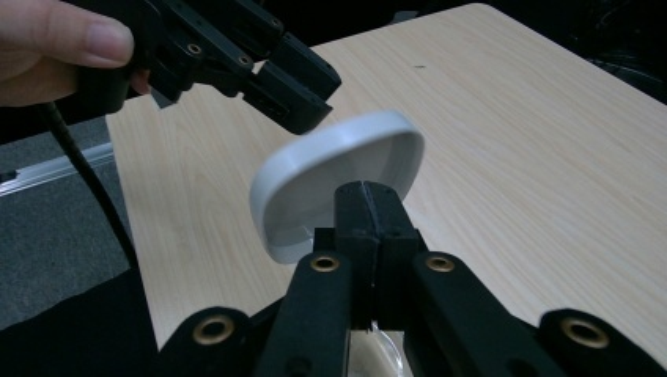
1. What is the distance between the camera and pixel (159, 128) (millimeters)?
Roughly 376 millimeters from the viewpoint.
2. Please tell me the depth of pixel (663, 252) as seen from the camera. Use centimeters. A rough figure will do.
It's about 29 centimeters away.
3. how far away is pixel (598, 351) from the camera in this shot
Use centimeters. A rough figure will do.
Approximately 5 centimeters.
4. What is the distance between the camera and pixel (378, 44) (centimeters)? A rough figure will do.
About 48 centimeters from the camera.
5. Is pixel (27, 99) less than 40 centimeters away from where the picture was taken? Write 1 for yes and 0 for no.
1
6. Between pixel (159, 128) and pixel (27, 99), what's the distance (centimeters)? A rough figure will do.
Estimated: 20 centimeters.
